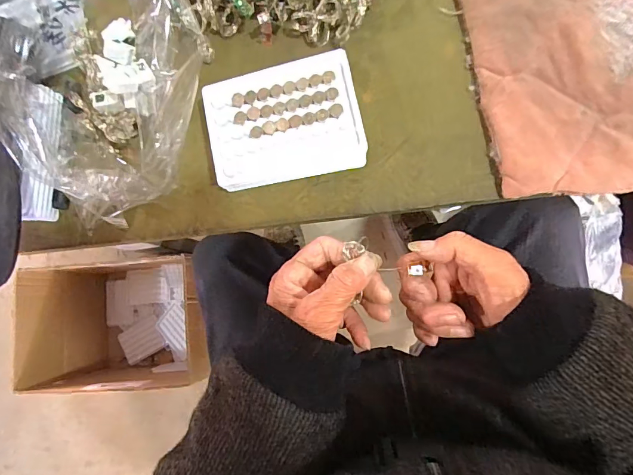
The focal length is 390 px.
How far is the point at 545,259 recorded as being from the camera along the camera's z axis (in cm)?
50.0

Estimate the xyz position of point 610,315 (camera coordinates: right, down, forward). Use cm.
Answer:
(18.3, 4.9, 24.9)

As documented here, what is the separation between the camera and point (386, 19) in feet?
1.218

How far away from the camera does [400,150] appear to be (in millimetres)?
350

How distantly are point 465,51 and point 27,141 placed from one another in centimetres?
38.5

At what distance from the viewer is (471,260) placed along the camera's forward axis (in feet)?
0.864

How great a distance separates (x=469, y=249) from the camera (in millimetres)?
265

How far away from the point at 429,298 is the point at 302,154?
0.160 m

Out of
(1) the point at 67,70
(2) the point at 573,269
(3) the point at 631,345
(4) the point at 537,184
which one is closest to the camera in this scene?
(3) the point at 631,345

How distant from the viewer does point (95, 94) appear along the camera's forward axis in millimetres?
356

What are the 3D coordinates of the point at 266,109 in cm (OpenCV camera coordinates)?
(-4.3, -10.9, 33.5)

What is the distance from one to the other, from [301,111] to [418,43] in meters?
0.133

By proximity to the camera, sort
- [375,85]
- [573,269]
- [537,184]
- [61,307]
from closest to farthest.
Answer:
[537,184], [375,85], [573,269], [61,307]

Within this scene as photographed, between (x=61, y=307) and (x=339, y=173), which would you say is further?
(x=61, y=307)

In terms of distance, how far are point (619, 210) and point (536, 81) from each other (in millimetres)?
479

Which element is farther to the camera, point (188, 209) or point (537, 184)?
point (188, 209)

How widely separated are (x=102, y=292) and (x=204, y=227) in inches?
35.75

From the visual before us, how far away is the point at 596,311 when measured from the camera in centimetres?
25.0

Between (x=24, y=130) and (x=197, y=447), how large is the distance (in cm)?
28.5

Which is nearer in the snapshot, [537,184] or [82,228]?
[537,184]

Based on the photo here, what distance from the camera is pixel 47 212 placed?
374mm

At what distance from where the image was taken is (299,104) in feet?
1.092

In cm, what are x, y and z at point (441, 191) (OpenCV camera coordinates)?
(10.7, -4.0, 34.1)
